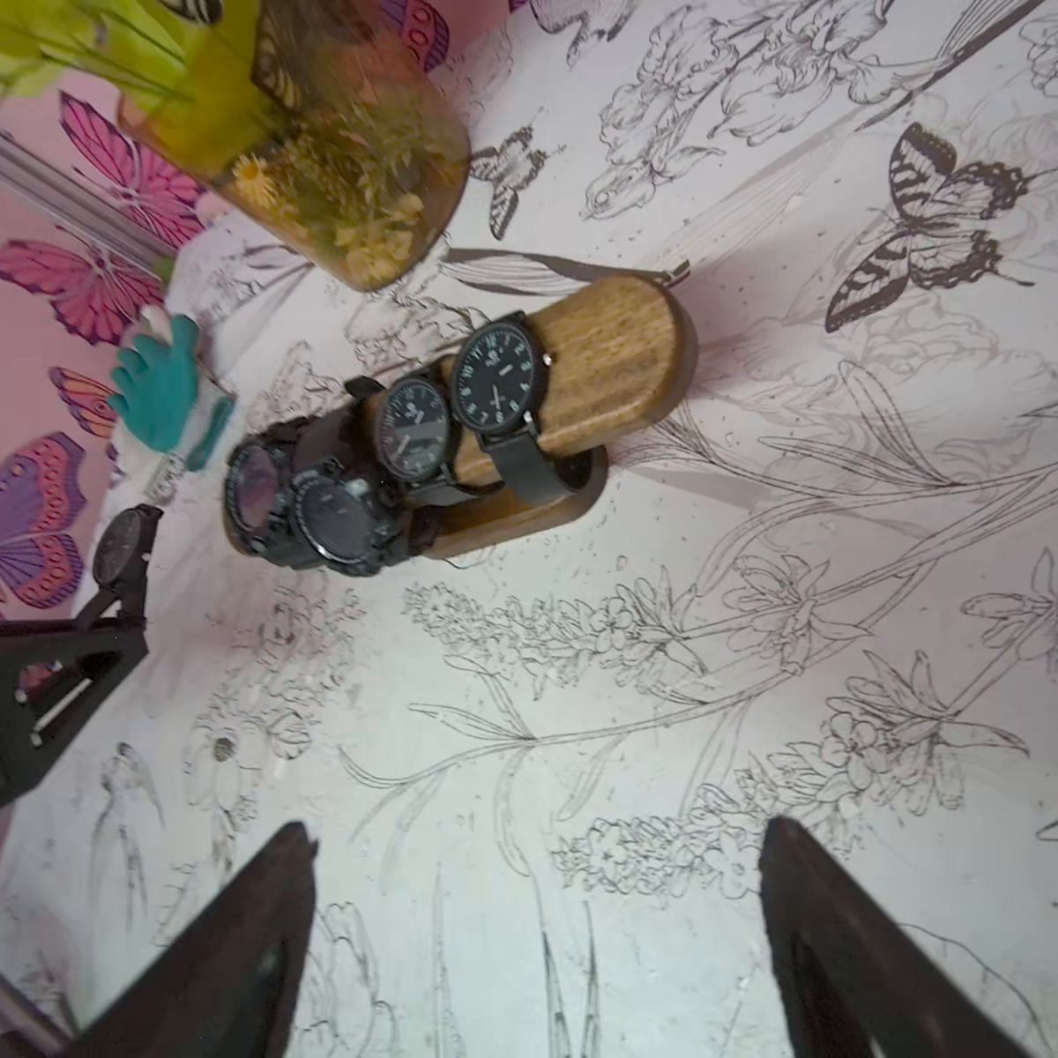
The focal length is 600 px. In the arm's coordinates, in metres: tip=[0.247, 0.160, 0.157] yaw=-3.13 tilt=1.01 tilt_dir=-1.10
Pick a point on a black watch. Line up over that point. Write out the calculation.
Black watch: at (500, 376)
Where the gripper would land: (784, 820)
Gap right in the image ≈ -0.057 m
Gap up in the image ≈ 0.140 m
Image right, in the arm's axes = (cos(yaw), sin(yaw)) = (cos(-3.13), sin(-3.13)) = (-1.000, -0.012)
Image up, in the arm's axes = (-sin(yaw), cos(yaw)) = (0.012, -1.000)
Move = gap right × image right + gap up × image up = -0.057 × (-1.000, -0.012) + 0.140 × (0.012, -1.000) = (0.059, -0.139) m
Goal = tip + move = (0.247, 0.160) + (0.059, -0.139) = (0.306, 0.021) m
Distance to move = √(0.059² + (-0.139)²) = 0.151 m
Lined up already (within 0.02 m)? 0.151 ≥ 0.02, so no
